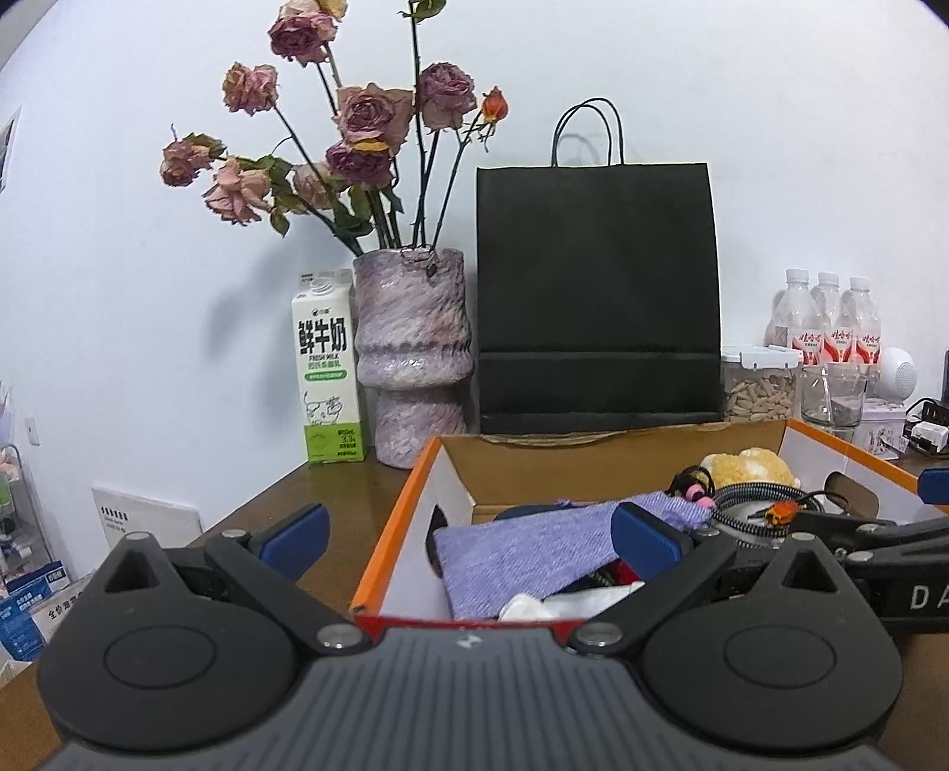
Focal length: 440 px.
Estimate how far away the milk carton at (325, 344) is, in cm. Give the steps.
Real size ≈ 23.7 cm
Endpoints: (319, 272), (335, 462)
Size in pixels = √((335 − 319)² + (462 − 272)²) = 191 px
Distance = focal length × real size / size in pixels = 440 × 23.7 / 191 = 54.6 cm
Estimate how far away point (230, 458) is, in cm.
69.3
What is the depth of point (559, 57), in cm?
47.4
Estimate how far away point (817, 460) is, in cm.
28.8
